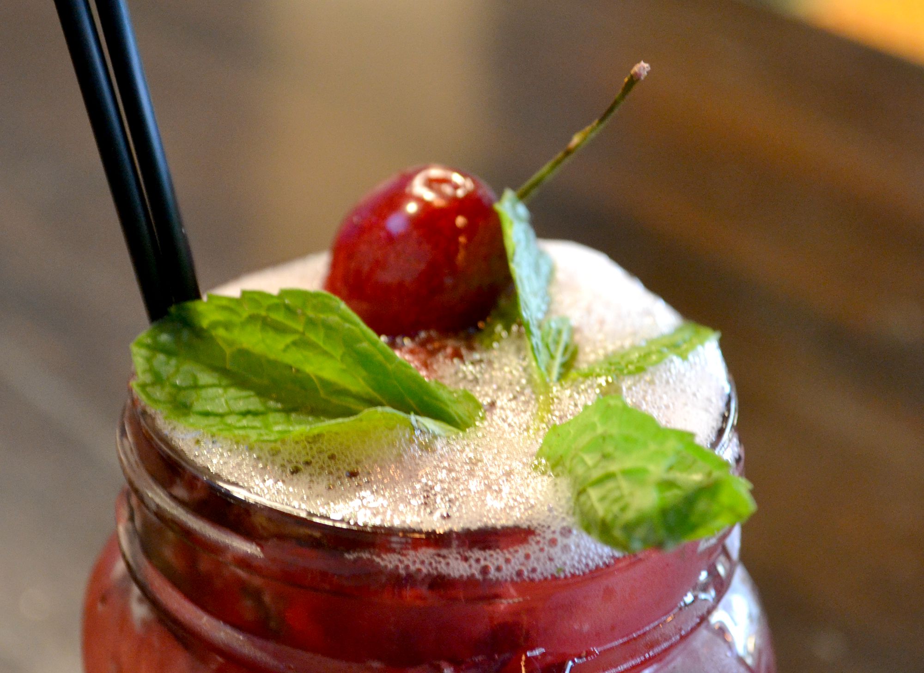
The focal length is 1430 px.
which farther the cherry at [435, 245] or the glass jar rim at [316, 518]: The cherry
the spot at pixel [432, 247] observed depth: 176mm
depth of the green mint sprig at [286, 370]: 161mm
